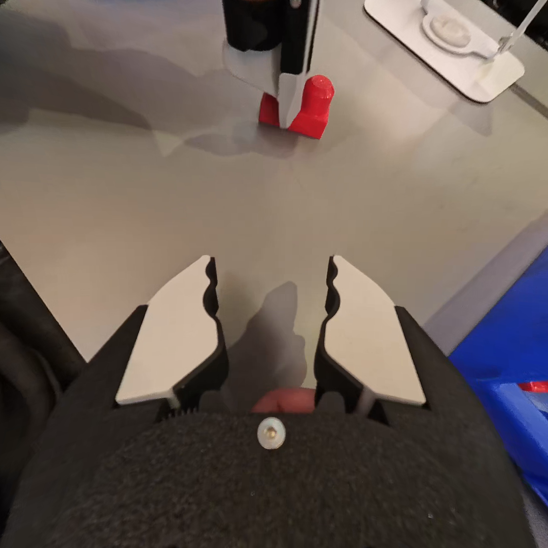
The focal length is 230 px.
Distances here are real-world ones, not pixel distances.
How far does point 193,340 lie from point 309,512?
0.051 meters

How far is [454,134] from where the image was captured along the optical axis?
271mm

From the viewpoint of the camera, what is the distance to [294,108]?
18.4 centimetres

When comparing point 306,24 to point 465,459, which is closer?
point 465,459

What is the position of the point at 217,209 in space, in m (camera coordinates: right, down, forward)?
(-0.045, -0.051, 0.184)

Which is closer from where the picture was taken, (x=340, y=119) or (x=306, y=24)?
(x=306, y=24)

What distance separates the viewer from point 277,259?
0.179 metres

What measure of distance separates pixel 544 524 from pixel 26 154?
439 mm

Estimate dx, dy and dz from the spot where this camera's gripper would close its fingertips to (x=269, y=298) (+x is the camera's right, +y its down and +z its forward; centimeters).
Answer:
(-0.3, 2.7, 2.5)

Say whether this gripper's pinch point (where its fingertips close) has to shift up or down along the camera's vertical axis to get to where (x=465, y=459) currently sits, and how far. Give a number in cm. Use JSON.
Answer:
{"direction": "down", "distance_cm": 4.9}

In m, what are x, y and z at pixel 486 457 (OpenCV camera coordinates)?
(0.046, 0.039, 0.049)

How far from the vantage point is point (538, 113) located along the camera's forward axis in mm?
319

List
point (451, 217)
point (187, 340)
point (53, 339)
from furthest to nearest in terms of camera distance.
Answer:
point (451, 217), point (53, 339), point (187, 340)

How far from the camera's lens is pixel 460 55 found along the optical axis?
0.325 metres

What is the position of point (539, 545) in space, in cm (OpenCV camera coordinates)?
(16.8, 17.1, 14.5)

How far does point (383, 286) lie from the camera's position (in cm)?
18.8

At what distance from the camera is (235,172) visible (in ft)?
0.651

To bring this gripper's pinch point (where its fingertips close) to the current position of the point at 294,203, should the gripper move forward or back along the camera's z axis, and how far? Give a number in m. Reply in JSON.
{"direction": "forward", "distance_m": 0.055}

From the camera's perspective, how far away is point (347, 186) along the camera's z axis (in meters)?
0.216

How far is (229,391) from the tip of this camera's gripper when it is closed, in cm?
8.8

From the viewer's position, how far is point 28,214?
0.156 metres

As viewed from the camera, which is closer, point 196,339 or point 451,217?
point 196,339

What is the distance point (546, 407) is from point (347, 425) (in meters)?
0.237

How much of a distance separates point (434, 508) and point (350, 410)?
0.030 meters

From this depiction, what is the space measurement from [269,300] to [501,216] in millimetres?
263

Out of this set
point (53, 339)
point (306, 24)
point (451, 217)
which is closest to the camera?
point (306, 24)

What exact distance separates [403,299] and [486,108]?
314mm
